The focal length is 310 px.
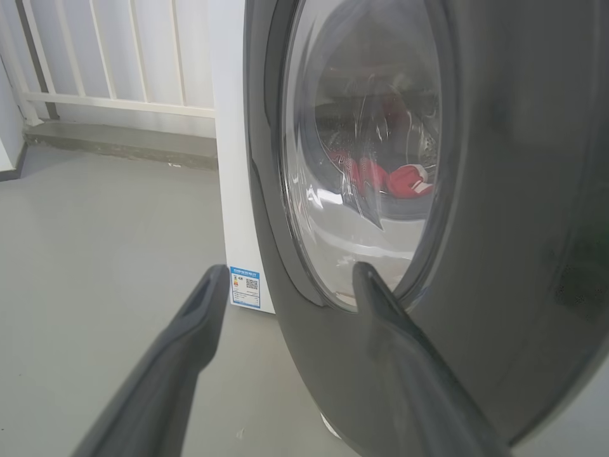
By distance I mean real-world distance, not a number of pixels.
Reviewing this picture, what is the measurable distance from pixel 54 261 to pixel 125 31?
1.044 m

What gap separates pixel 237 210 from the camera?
22.36 inches

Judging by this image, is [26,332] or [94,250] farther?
[94,250]

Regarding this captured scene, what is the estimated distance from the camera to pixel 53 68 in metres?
1.454

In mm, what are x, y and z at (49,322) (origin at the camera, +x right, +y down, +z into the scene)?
(-578, 213, 647)

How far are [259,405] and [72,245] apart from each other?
77.3cm

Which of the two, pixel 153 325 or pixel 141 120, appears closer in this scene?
pixel 153 325

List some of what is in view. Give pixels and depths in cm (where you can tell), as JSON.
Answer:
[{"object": "white railing", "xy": [111, 103]}, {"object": "door", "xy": [518, 190]}, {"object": "small blue label", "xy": [244, 286], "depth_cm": 66.7}]

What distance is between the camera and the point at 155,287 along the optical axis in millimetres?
769

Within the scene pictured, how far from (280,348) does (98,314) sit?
0.435 meters

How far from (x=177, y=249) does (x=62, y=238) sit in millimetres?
377

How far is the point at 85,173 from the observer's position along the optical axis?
1.362m

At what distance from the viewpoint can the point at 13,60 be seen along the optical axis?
1.420 m

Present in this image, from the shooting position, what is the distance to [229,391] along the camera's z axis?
549mm

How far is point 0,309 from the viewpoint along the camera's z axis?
667 millimetres

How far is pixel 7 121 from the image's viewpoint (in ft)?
4.308

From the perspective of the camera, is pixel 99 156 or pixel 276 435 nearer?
pixel 276 435

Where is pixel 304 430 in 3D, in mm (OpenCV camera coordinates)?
(-1, 344, 502)
